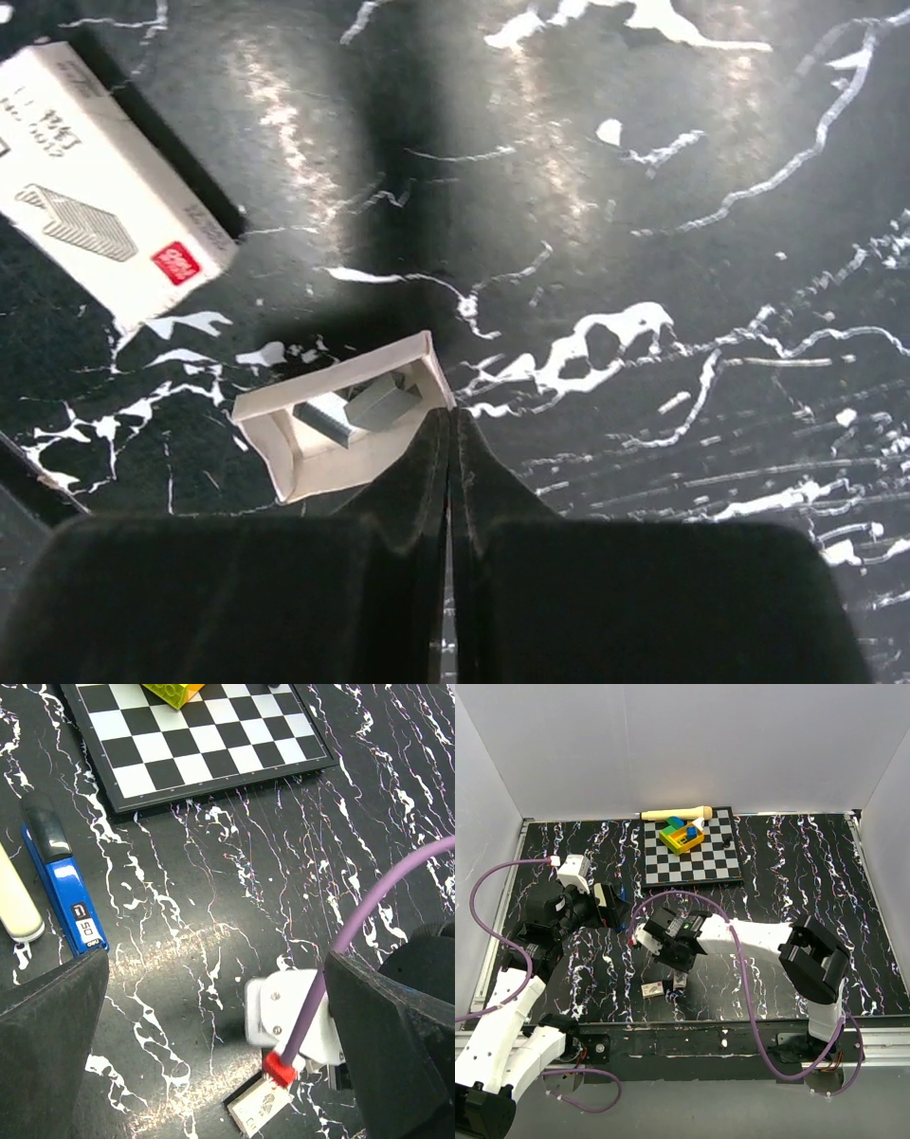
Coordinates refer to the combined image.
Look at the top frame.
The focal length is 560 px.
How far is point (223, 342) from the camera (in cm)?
15.8
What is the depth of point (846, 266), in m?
0.159
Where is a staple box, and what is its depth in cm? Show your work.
Location: (106, 235)
Endpoints: (29, 238), (146, 138)
Apparent span = √((146 − 29)² + (238 − 138)²) = 154 px
Physical span ≈ 3.3 cm
Depth = focal length × physical span / apparent span = 560 × 3.3 / 154 = 12.0 cm
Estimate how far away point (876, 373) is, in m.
0.182
